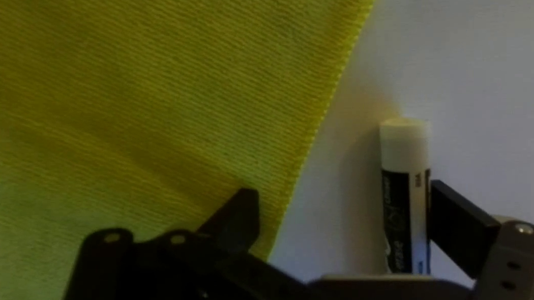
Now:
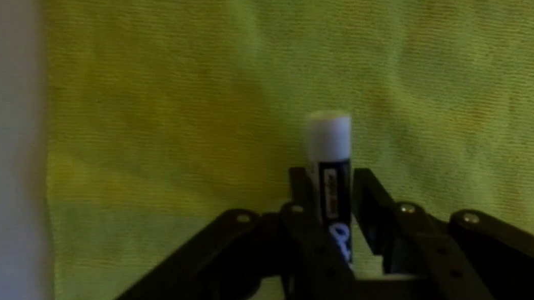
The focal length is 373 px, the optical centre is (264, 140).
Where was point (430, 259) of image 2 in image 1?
on the gripper
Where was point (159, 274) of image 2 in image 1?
on the gripper
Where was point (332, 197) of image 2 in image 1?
moved
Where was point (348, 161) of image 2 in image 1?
moved
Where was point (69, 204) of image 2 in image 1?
out of view
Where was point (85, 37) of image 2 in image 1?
out of view
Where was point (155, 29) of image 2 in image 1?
out of view
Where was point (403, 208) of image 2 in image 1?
on the gripper
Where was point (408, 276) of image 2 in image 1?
on the gripper
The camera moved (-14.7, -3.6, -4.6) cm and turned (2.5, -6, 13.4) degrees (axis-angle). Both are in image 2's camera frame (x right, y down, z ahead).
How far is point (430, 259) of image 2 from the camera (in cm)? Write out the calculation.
Match in image 1: it moves with the camera, so can't triangulate
Depth ≈ 9.4 cm
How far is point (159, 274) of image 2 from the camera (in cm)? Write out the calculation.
Match in image 1: it moves with the camera, so can't triangulate
Depth ≈ 9.4 cm
